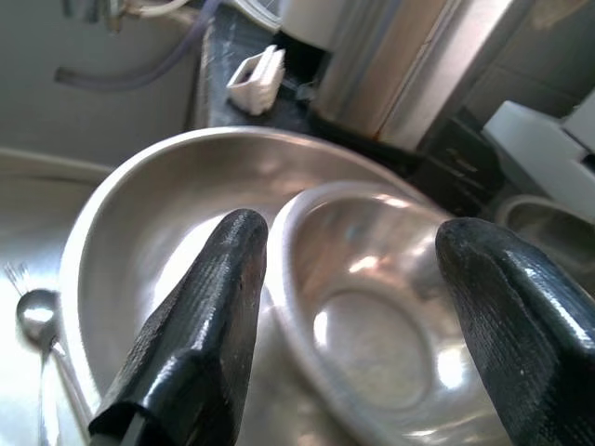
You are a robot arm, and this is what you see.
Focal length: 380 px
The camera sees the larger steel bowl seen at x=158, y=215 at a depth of 0.154 m.
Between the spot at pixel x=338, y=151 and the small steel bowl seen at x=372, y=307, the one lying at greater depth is the spot at pixel x=338, y=151.
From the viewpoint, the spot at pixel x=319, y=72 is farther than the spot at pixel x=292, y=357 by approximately 0.209 m.
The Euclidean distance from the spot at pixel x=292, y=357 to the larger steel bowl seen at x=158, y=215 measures 0.086 m.
